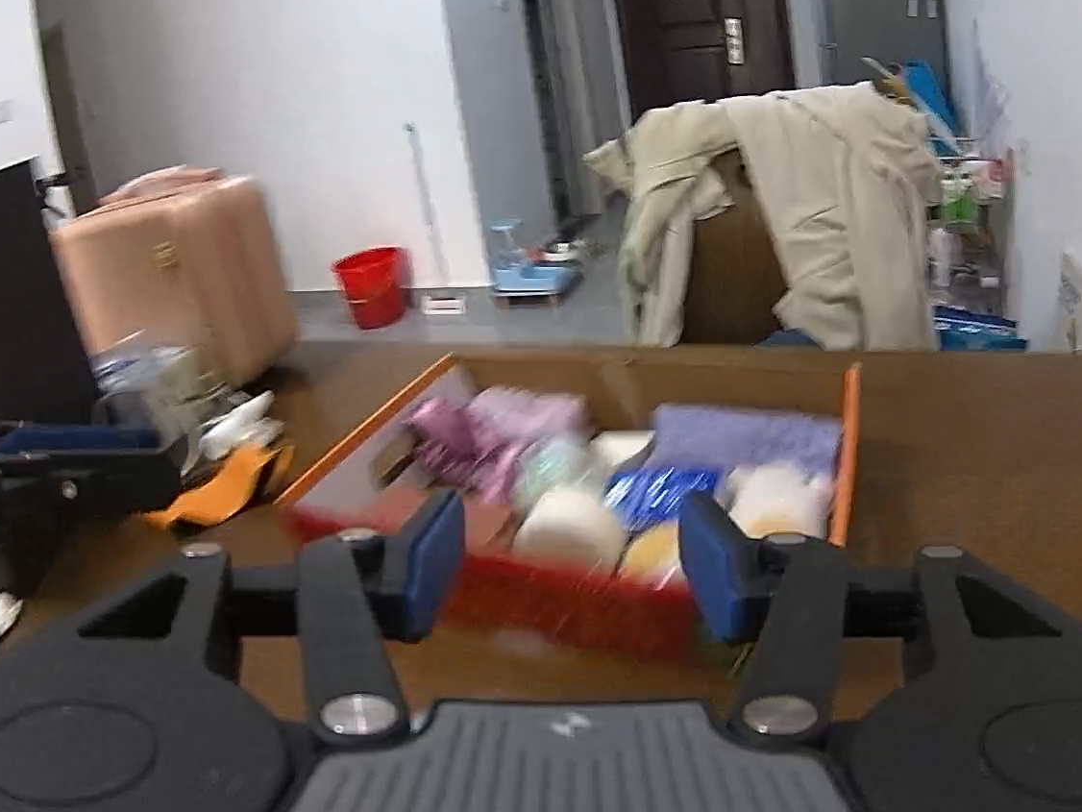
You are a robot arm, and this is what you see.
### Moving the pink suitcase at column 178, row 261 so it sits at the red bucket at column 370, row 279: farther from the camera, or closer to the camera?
Farther.

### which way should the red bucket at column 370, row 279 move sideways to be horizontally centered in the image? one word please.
Right.

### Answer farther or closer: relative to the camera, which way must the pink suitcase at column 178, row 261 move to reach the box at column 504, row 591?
Closer.

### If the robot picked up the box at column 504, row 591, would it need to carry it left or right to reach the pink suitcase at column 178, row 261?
Left.

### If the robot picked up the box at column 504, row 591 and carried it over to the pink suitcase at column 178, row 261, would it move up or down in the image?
Up.

